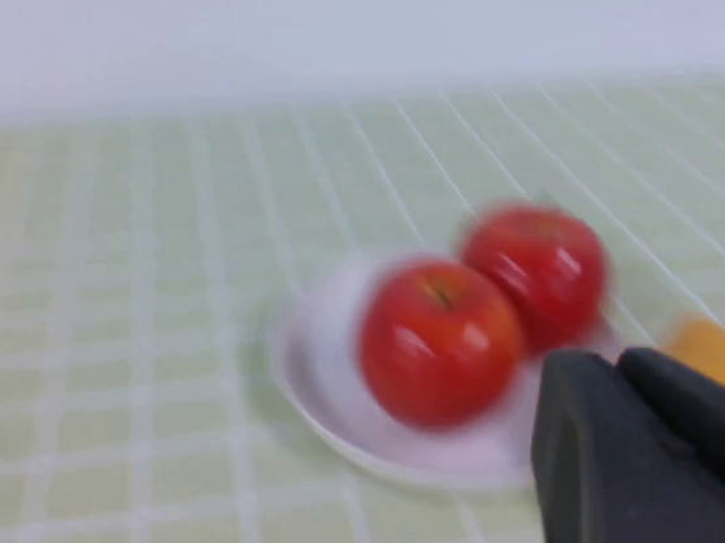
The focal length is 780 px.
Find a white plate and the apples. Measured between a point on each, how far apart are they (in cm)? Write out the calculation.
White plate: at (313, 369), depth ≈ 43.6 cm
Apples: at (439, 340), depth ≈ 34.7 cm
Difference in the image plane ≈ 6.2 cm
Depth difference = 43.6 - 34.7 = 8.9 cm
Distance = sqrt(difference in the image plane^2 + depth difference^2) = sqrt(6.2^2 + 8.9^2) = 10.8 cm
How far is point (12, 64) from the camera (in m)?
0.75
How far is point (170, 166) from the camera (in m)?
0.71
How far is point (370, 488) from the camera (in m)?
0.37
